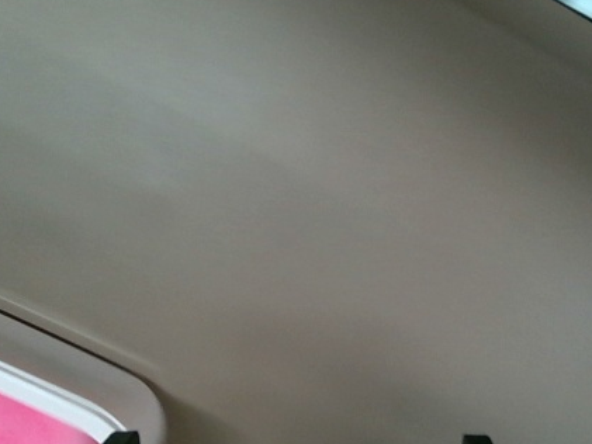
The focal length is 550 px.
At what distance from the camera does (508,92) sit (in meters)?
0.455

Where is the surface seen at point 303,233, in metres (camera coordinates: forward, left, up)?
(0.458, -0.007, -0.010)

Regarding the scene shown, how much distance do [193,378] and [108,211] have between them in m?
0.155

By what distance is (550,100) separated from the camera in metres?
0.454

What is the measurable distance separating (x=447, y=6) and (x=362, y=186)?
0.550ft

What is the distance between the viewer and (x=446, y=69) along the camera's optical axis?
0.456m

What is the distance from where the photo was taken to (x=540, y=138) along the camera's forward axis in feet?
1.490

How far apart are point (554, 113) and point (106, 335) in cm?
42.3

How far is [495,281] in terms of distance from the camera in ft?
1.491

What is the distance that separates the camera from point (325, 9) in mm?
459

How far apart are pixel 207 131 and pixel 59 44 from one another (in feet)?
0.447

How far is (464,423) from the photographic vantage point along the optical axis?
45.4cm

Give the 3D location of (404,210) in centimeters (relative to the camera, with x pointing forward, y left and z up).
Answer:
(45.7, -9.2, 1.0)

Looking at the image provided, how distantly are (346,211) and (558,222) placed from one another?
7.29 inches

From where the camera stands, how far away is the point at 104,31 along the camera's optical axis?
0.462 m

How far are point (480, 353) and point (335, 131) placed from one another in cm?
22.7

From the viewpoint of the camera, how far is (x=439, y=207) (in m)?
0.456

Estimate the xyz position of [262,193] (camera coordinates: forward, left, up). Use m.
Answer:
(0.459, 0.027, 0.023)
